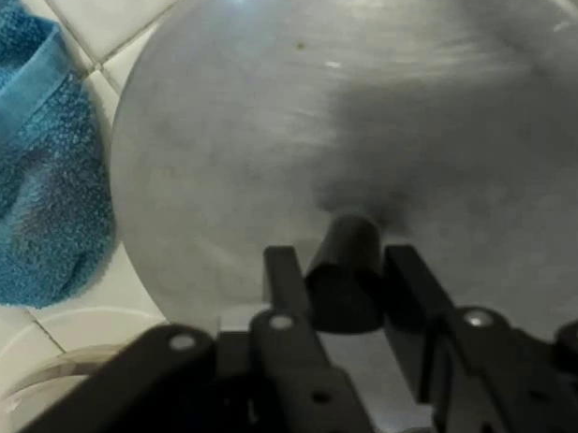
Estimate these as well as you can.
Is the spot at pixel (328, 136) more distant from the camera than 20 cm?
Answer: No.
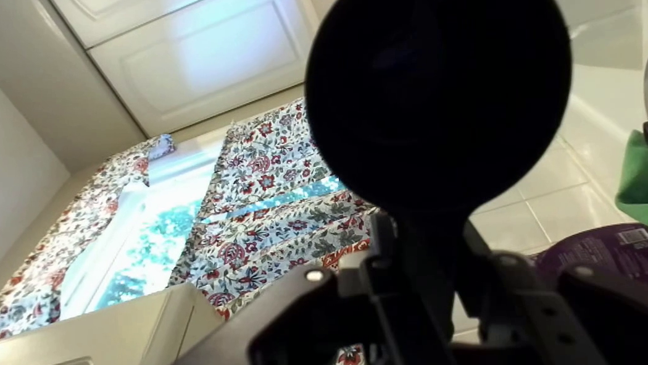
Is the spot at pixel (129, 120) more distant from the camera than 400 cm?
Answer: No.
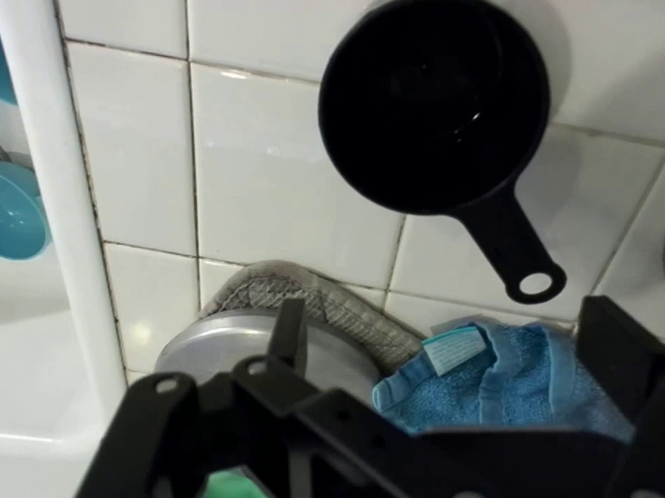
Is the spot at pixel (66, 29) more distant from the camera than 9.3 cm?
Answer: Yes.
